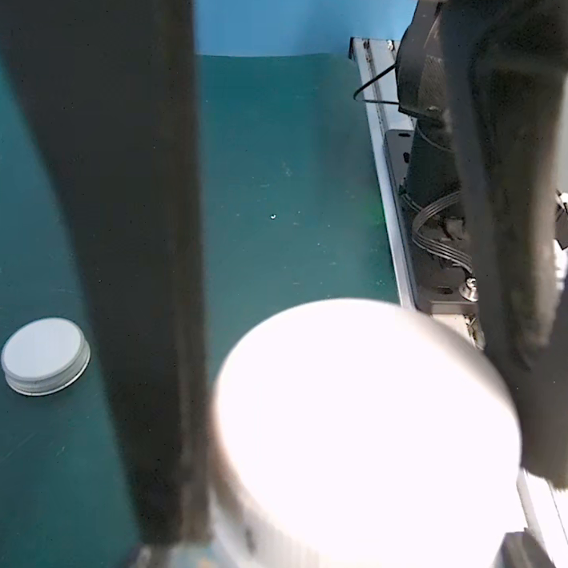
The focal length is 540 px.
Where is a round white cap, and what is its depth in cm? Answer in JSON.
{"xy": [44, 358], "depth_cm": 27.1}
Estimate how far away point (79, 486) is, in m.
0.24
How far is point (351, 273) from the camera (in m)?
0.35
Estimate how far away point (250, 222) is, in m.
0.37
